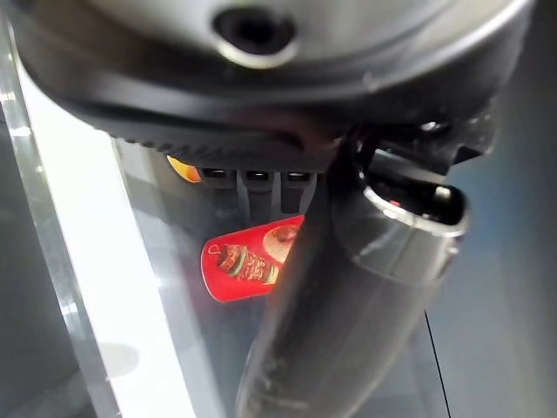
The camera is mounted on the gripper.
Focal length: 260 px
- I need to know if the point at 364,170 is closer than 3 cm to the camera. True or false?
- false
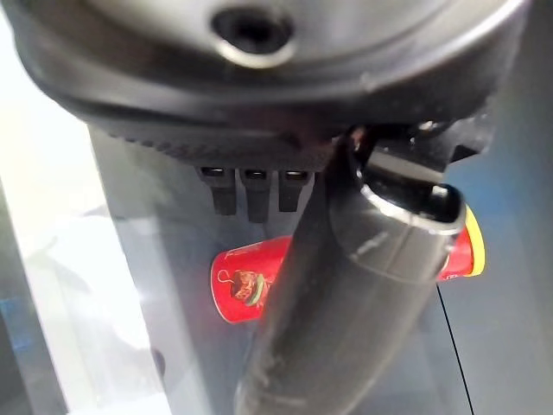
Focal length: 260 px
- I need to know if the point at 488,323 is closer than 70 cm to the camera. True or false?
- true
